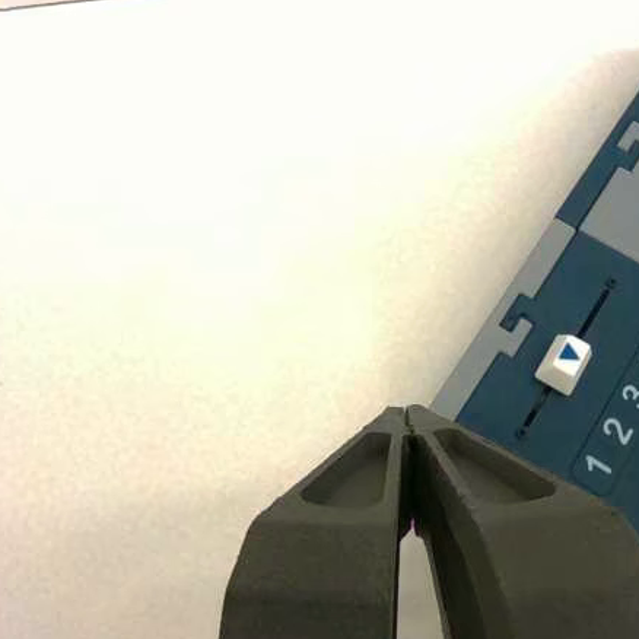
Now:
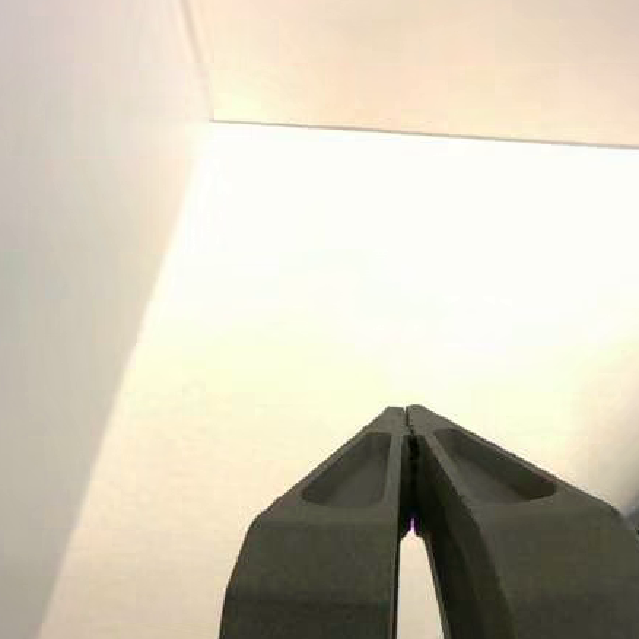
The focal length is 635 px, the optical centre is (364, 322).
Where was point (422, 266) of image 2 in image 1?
[167, 165]
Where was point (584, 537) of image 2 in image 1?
on the gripper
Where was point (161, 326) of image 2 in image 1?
out of view
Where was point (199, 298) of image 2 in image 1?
out of view
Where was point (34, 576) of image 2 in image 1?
out of view
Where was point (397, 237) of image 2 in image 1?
[132, 134]
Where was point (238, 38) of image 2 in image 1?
out of view
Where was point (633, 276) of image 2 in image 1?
[425, 125]
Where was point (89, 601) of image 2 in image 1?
out of view
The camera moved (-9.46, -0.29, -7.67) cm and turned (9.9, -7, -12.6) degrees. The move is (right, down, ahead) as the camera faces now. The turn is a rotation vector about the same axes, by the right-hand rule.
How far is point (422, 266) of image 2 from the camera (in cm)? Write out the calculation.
Same point in image 1: (167, 165)
Lens distortion: small
Corrected for the turn = (167, 165) rotated by (-9.9, 7, 12.6) degrees = (278, 251)
Disparity in x = 278 - 422 = -144 px
Pixels from centre = 278 - 364 = -86 px
Depth = (focal length * move right - pixels from centre * move ahead) / disparity = (635 * (-9.46) - (-86) * (-7.67)) / (-144) = (-6007.1 - 659.62) / (-144) = -6666.72 / (-144) = 46.3 cm
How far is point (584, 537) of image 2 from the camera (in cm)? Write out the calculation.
Same point in image 1: it moves with the camera, so can't triangulate
Depth ≈ 7.9 cm
